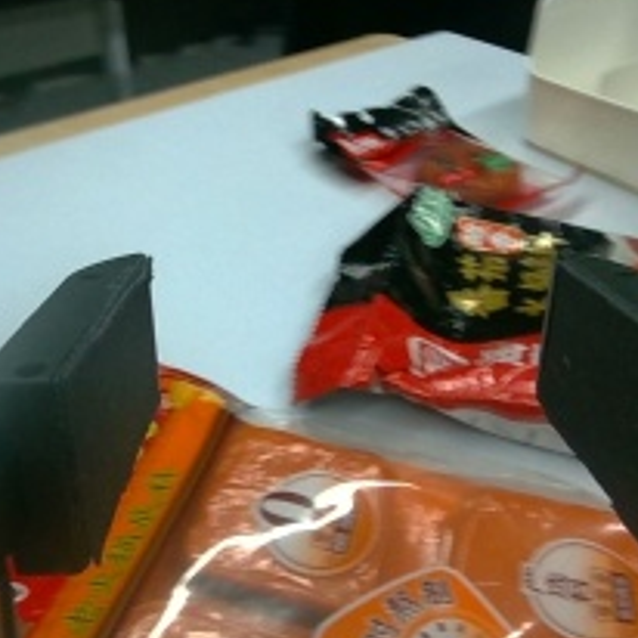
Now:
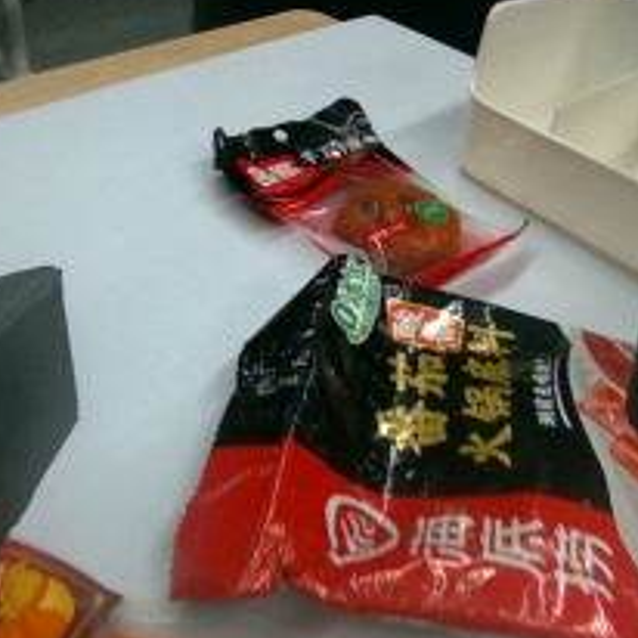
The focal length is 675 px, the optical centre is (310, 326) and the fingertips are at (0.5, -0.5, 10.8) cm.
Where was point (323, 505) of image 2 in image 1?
[407, 339]
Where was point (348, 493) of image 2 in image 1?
[426, 338]
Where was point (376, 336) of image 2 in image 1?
[449, 242]
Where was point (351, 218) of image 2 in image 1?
[428, 169]
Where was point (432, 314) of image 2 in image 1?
[494, 227]
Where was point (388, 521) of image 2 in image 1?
[457, 356]
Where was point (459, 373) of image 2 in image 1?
[518, 264]
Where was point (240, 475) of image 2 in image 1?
[343, 323]
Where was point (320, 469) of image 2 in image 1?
[405, 320]
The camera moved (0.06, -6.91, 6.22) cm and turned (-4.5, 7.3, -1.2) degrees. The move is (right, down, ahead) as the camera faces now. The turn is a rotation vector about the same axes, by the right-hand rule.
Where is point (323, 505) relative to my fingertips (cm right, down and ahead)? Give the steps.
Match in image 1: (407, 339)
Lens distortion: small
Corrected for the turn = (407, 339) rotated by (4.5, -7.3, 1.2) degrees = (321, 287)
Shift in y = 287 − 505 = -218 px
Pixels from centre = 287 − 326 = -39 px
Depth = (focal length × move down − pixels from centre × move ahead) / shift = (675 × (-6.91) − (-39) × 6.22) / (-218) = (-4664.25 − (-242.58)) / (-218) = -4421.67 / (-218) = 20.3 cm
Right of the camera = (x − centre x) × depth / focal length = (323 − 310) × 20.3 / 675 = 0.4 cm
Down from the camera = (y − centre y) × depth / focal length = (505 − 326) × 20.3 / 675 = 5.4 cm
Offset = (right, down, depth) − fingertips = (0.4, 5.4, 20.3) − (0.5, -0.5, 10.8) = (-0.1, 5.9, 9.5) cm
Between the fingers? no
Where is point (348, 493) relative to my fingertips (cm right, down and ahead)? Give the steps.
Match in image 1: (426, 338)
Lens distortion: small
Corrected for the turn = (426, 338) rotated by (4.5, -7.3, 1.2) degrees = (339, 287)
Shift in y = 287 − 493 = -206 px
Pixels from centre = 287 − 326 = -39 px
Depth = (focal length × move down − pixels from centre × move ahead) / shift = (675 × (-6.91) − (-39) × 6.22) / (-206) = (-4664.25 − (-242.58)) / (-206) = -4421.67 / (-206) = 21.5 cm
Right of the camera = (x − centre x) × depth / focal length = (348 − 310) × 21.5 / 675 = 1.2 cm
Down from the camera = (y − centre y) × depth / focal length = (493 − 326) × 21.5 / 675 = 5.3 cm
Offset = (right, down, depth) − fingertips = (1.2, 5.3, 21.5) − (0.5, -0.5, 10.8) = (0.7, 5.8, 10.7) cm
Between the fingers? no
